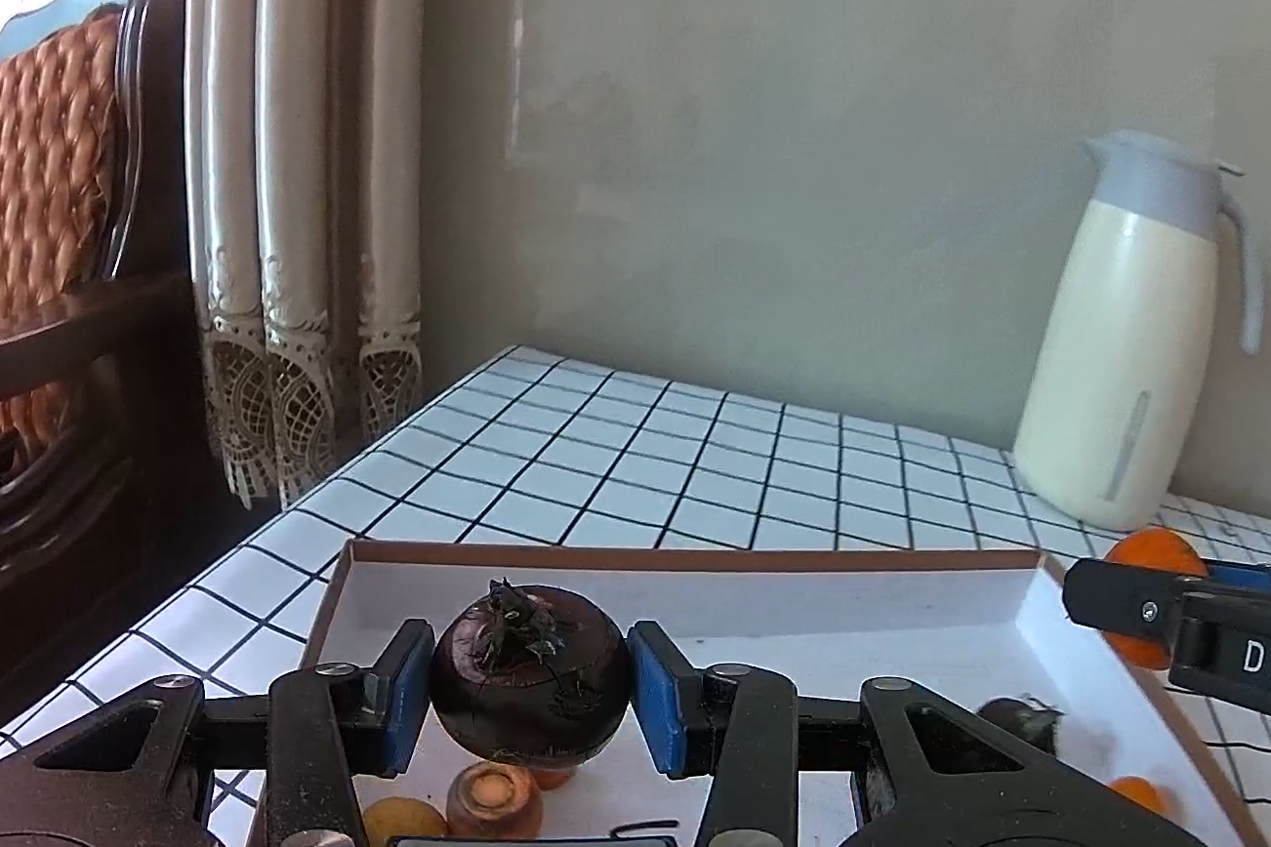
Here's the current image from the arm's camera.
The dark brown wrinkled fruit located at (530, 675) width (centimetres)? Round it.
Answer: I'd estimate 4 cm.
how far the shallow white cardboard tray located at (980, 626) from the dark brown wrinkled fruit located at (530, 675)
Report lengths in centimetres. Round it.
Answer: Around 29 cm.
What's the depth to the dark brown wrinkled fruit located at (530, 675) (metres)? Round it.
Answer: About 0.12 m from the camera.
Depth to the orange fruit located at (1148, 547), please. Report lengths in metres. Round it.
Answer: 0.15 m or so.
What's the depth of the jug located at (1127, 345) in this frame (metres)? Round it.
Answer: It's 0.35 m away.
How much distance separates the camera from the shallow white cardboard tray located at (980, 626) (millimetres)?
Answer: I'd say 308 mm.
